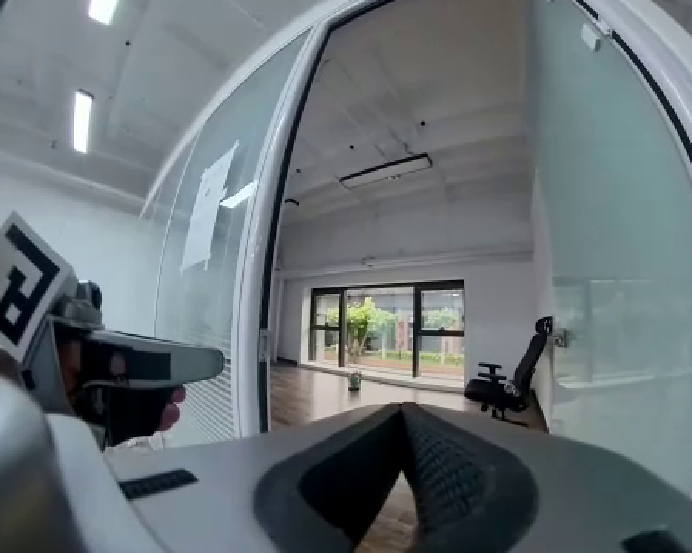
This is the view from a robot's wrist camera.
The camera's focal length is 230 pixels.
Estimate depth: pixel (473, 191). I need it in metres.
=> 3.34
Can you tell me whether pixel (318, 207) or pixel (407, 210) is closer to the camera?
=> pixel (407, 210)
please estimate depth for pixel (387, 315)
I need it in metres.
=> 4.50
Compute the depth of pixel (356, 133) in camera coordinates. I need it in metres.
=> 2.94
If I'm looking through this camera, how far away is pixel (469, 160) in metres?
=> 2.91
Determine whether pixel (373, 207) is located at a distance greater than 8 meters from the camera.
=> No
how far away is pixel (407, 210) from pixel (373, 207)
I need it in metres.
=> 0.77
